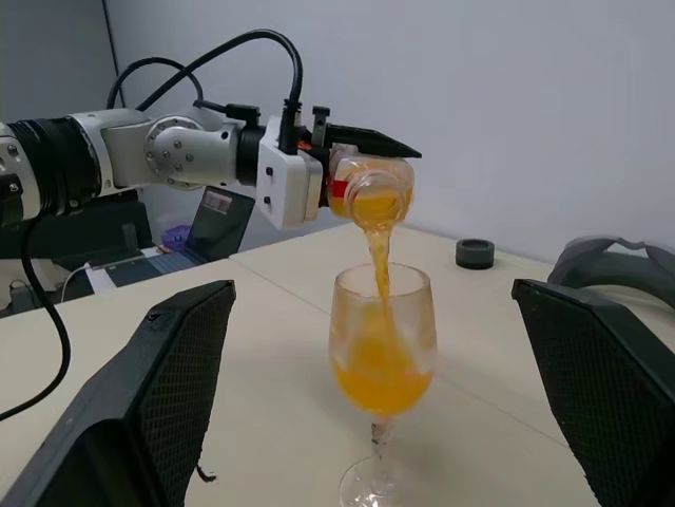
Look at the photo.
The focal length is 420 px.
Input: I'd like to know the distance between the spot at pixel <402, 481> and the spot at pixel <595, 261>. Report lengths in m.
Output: About 0.405 meters.
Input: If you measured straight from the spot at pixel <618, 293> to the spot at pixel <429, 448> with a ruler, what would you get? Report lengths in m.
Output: Around 0.399 meters.
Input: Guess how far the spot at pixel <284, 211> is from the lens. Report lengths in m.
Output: It's 0.254 meters away.
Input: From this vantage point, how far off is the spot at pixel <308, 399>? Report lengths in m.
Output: I'd estimate 0.391 meters.
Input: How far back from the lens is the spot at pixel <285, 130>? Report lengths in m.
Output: The spot at pixel <285, 130> sits about 0.253 meters away.
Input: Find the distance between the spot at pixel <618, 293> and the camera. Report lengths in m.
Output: Somewhere near 0.556 meters.
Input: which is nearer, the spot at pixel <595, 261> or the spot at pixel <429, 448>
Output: The spot at pixel <429, 448>.
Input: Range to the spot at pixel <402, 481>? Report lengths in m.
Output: Approximately 0.301 meters.
